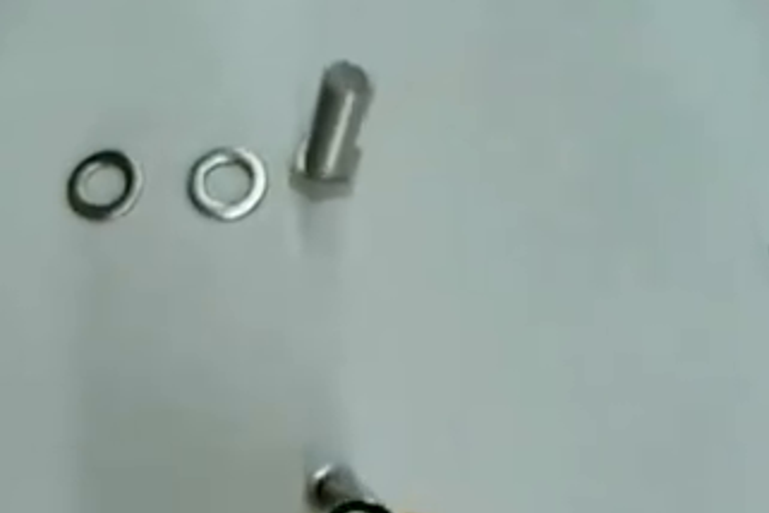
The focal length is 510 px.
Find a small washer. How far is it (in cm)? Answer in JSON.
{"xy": [226, 157], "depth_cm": 22.3}
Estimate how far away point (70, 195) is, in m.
0.204
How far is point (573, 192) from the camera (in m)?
0.256
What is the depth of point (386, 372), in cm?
20.9
